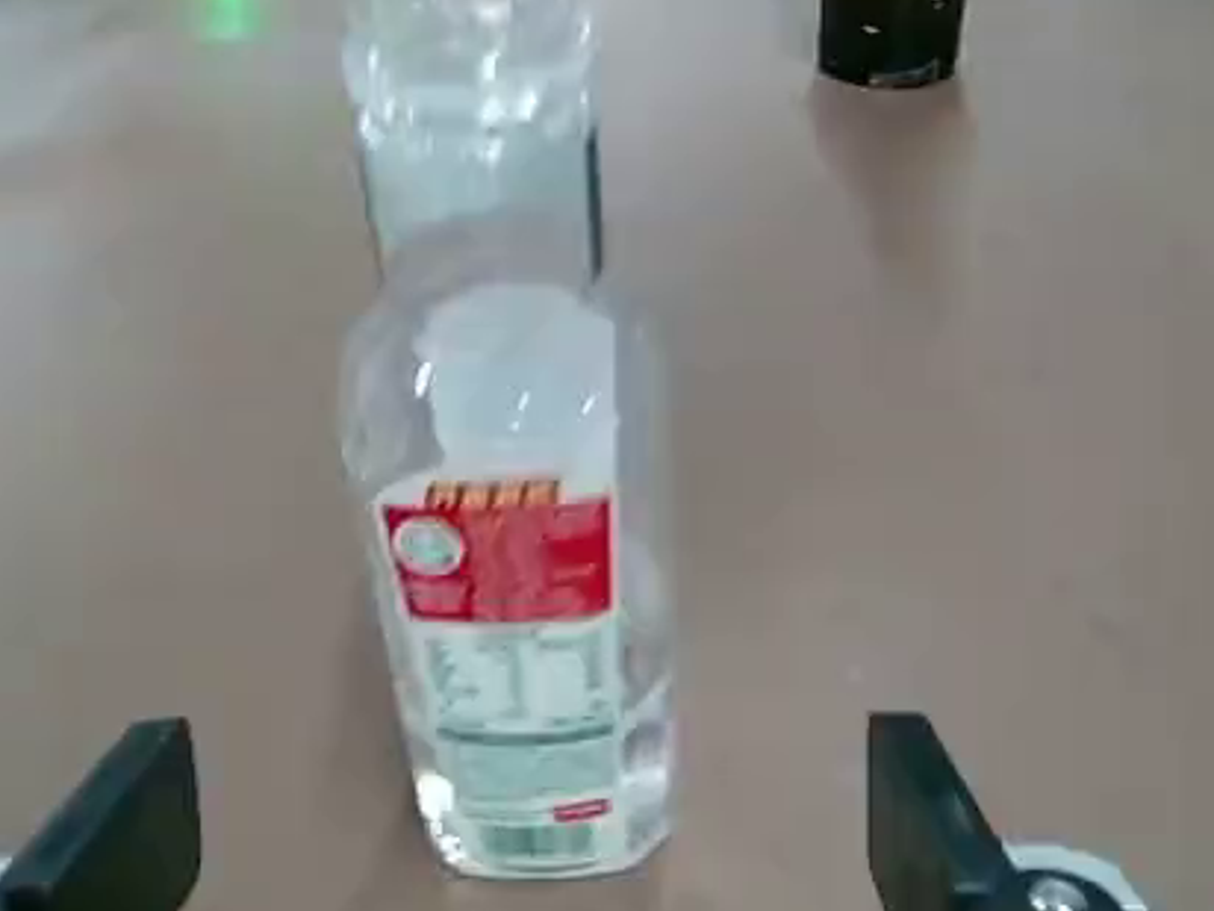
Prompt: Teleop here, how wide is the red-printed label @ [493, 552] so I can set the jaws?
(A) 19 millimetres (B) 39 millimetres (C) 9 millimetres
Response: B

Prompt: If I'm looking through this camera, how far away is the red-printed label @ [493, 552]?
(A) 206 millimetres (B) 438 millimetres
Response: A

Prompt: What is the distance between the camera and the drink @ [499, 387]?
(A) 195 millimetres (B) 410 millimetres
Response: A

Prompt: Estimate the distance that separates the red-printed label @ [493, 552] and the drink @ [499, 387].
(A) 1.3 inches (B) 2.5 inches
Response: A

